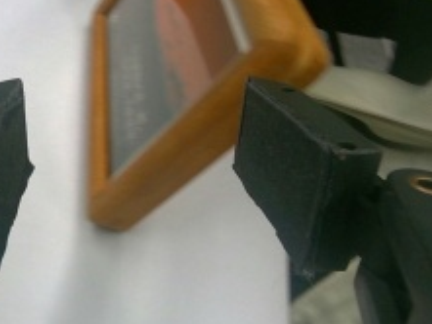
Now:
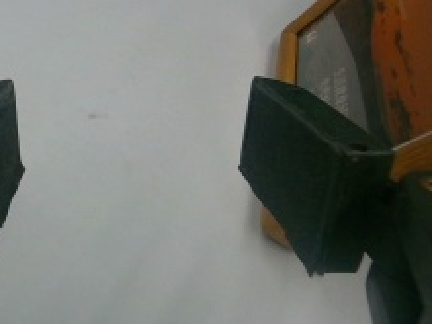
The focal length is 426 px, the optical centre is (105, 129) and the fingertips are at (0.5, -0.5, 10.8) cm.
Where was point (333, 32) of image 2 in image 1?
[129, 10]
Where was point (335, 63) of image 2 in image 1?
[131, 41]
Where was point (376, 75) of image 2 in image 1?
[158, 48]
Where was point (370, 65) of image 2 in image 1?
[154, 39]
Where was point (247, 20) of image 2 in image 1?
[58, 6]
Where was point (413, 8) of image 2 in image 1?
out of view
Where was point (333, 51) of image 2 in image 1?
[130, 29]
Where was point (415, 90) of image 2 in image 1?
[183, 59]
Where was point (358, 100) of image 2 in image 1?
[149, 75]
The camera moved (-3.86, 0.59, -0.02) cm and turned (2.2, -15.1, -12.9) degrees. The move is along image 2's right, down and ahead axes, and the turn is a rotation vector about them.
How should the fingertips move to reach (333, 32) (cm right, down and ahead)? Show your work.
Match in image 1: (129, 10)
Lens distortion: small
Without the rotation = (129, 10) rotated by (-2.2, 15.1, 12.9) degrees = (270, 43)
Shift in x = 270 - 333 = -63 px
Pixels from centre = 270 - 105 = 165 px
Depth = (focal length * move right - pixels from centre * move ahead) / shift = (426 * (-3.86) - 165 * (-0.02)) / (-63) = (-1644.36 - (-3.3)) / (-63) = -1641.06 / (-63) = 26.0 cm
Right of the camera = (x - centre x) * depth / focal length = (333 - 105) * 26.0 / 426 = 13.9 cm
Down from the camera = (y - centre y) * depth / focal length = (32 - 129) * 26.0 / 426 = -5.9 cm
Offset = (right, down, depth) - fingertips = (13.9, -5.9, 26.0) - (0.5, -0.5, 10.8) = (13.4, -5.4, 15.2) cm
Between the fingers? no
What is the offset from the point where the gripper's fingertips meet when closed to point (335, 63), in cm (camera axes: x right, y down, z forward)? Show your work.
Match in image 1: (131, 41)
Lens distortion: small
Without the rotation = (131, 41) rotated by (-2.2, 15.1, 12.9) degrees = (265, 75)
Shift in x = 265 - 335 = -70 px
Pixels from centre = 265 - 105 = 160 px
Depth = (focal length * move right - pixels from centre * move ahead) / shift = (426 * (-3.86) - 160 * (-0.02)) / (-70) = (-1644.36 - (-3.2)) / (-70) = -1641.16 / (-70) = 23.4 cm
Right of the camera = (x - centre x) * depth / focal length = (335 - 105) * 23.4 / 426 = 12.6 cm
Down from the camera = (y - centre y) * depth / focal length = (63 - 129) * 23.4 / 426 = -3.6 cm
Offset = (right, down, depth) - fingertips = (12.6, -3.6, 23.4) - (0.5, -0.5, 10.8) = (12.1, -3.1, 12.6) cm
Between the fingers? no
